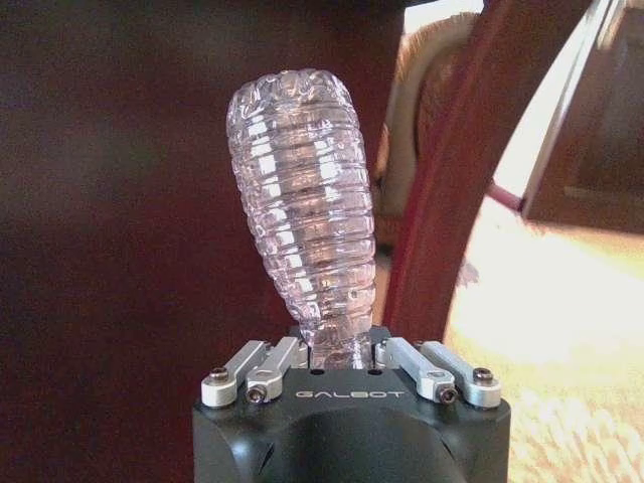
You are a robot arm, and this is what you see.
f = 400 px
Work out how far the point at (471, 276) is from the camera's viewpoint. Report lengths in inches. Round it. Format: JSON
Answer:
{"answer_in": 51}
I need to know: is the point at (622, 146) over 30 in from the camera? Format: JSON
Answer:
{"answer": true}
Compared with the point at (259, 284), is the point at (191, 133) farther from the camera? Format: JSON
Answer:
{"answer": false}
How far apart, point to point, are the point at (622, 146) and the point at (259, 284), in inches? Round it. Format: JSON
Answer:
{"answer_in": 71}
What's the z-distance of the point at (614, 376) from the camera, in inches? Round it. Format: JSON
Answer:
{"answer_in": 36}
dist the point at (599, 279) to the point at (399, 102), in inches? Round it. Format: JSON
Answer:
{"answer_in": 39}
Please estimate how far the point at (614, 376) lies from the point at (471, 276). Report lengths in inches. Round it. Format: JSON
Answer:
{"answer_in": 19}
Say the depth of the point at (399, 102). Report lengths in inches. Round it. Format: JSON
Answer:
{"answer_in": 42}
